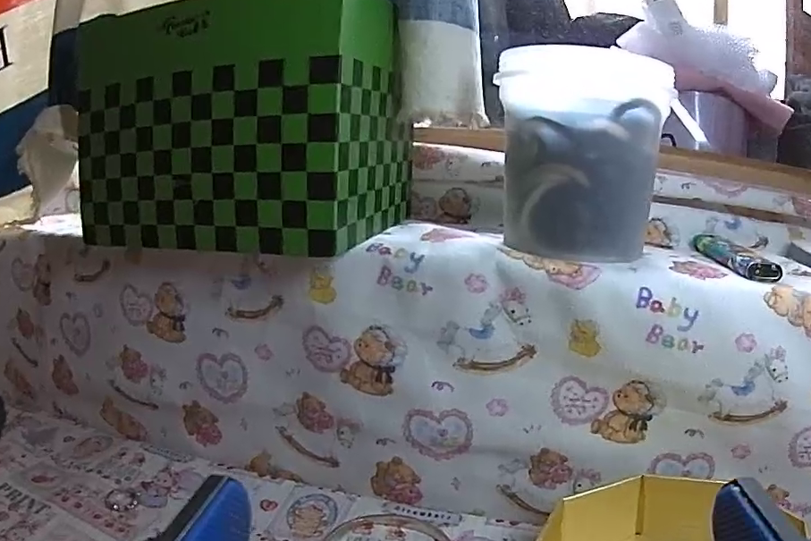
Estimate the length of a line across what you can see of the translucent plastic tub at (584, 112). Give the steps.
True size ~ 7.5 cm
Edge pixels: (506, 149), (656, 157)
Size in the image = sqrt((656 - 506)**2 + (157 - 149)**2) = 150 px
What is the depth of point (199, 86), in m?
0.219
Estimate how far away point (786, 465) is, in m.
0.254
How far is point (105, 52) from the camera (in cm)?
21.7
